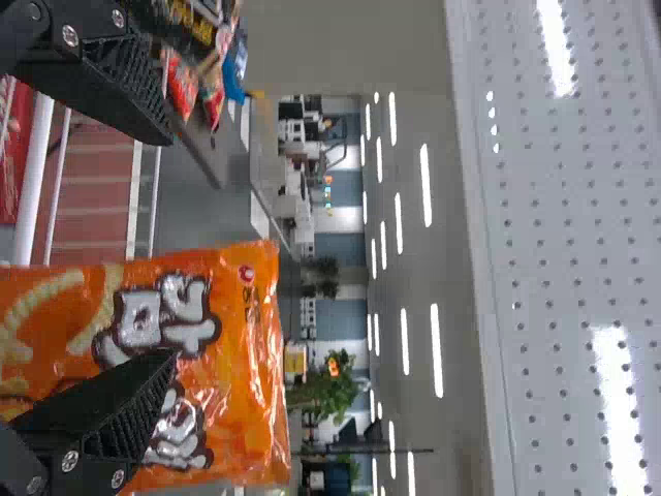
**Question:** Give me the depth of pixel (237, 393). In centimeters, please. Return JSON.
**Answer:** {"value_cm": 24.6}

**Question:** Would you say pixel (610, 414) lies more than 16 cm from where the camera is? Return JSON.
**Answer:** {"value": true}

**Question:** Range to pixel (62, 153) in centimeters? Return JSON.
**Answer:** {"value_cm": 32.1}

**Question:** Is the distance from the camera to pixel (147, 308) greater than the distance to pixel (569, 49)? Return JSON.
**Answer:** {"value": false}

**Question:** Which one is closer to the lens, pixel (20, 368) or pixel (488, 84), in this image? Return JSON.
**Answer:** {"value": "pixel (20, 368)"}

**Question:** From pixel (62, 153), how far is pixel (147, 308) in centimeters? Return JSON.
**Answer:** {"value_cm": 17.5}

